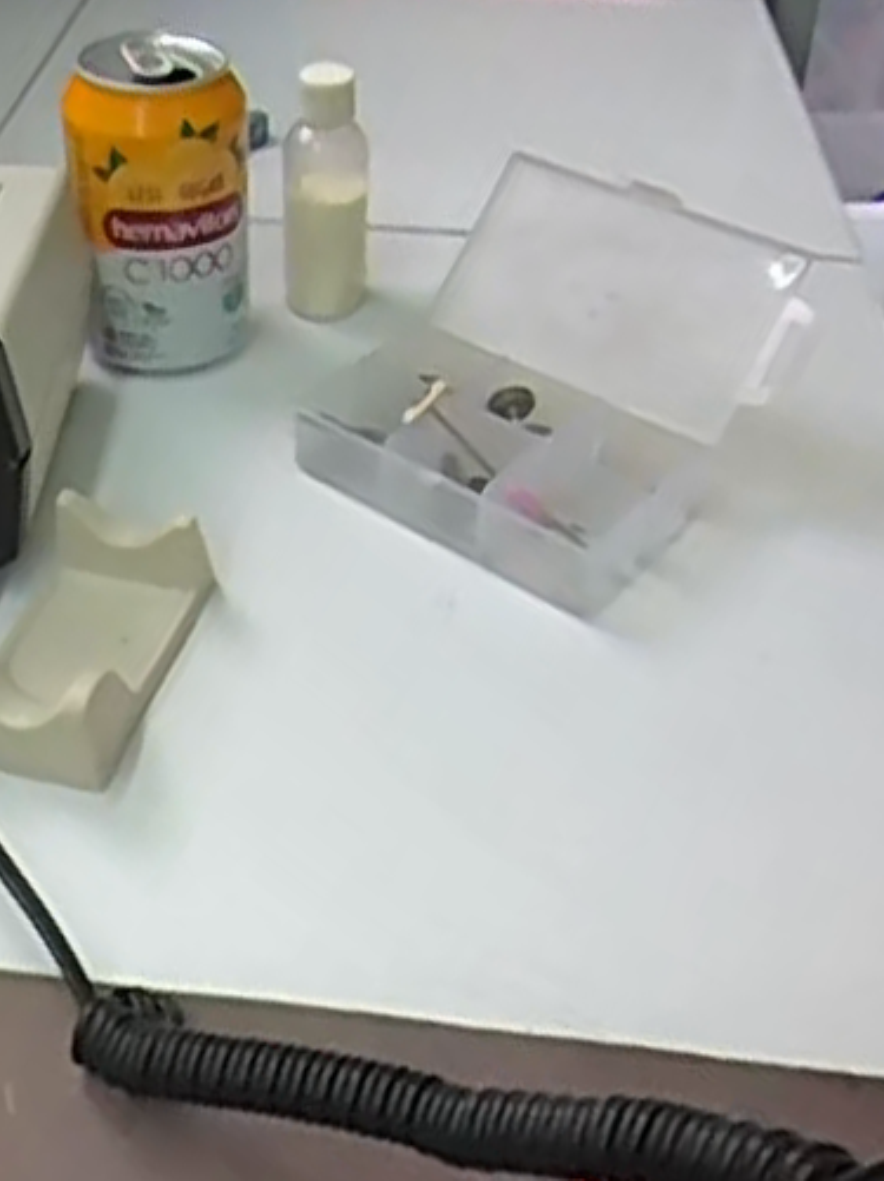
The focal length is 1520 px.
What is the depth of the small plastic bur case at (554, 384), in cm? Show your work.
Opposite edges: (668, 193), (440, 544)
True size ≈ 14.0 cm
Apparent size = √((668 − 440)² + (544 − 193)²) = 419 px
Depth = focal length × true size ÷ apparent size = 1520 × 14.0 ÷ 419 = 50.8 cm
